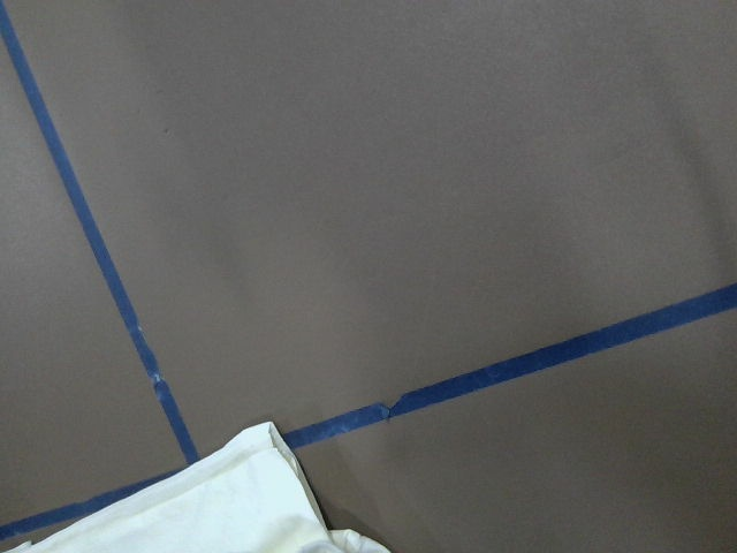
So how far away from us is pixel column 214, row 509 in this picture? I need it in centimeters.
Somewhere near 31.4 cm.
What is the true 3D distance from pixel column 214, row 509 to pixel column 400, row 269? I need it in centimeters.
I get 18.3 cm.
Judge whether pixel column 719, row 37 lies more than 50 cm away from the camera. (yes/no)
No.
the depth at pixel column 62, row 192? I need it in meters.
Roughly 0.322 m.
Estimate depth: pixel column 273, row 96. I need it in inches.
It's about 10.9 in away.
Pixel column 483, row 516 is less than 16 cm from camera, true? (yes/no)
No.
